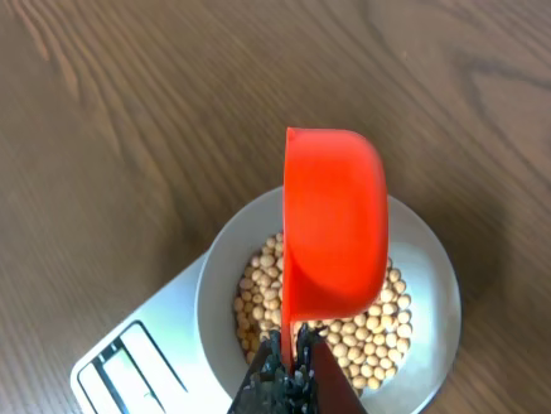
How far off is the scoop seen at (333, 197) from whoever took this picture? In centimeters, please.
10.2 centimeters
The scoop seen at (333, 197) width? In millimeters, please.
27 millimeters
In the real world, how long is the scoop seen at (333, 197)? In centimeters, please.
5.1 centimeters
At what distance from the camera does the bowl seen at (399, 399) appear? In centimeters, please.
18.2 centimeters
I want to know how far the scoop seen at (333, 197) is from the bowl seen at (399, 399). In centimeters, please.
12.3 centimeters
